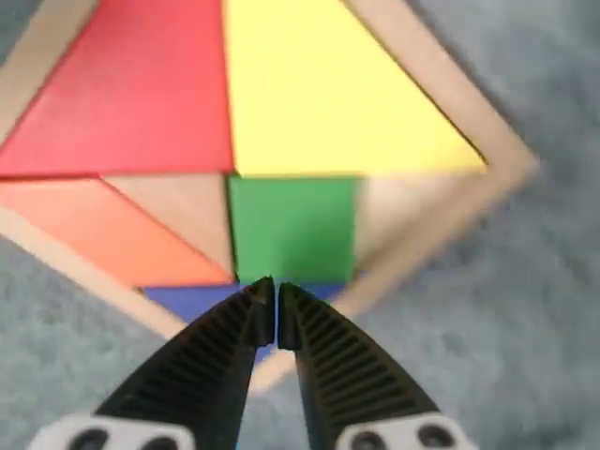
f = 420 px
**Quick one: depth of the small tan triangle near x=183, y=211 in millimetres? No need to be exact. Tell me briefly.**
Close to 127 millimeters.

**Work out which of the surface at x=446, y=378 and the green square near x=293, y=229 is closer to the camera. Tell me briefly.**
The green square near x=293, y=229.

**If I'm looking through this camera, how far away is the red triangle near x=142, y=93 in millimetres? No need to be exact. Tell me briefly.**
The camera is 114 millimeters from the red triangle near x=142, y=93.

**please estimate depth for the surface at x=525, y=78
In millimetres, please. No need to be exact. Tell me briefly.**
The camera is 120 millimeters from the surface at x=525, y=78.

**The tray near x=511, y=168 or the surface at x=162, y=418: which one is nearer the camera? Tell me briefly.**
The surface at x=162, y=418, it seems.

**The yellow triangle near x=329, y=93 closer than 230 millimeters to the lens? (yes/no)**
yes

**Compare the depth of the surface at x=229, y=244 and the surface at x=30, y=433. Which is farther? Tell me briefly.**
The surface at x=30, y=433 is further.

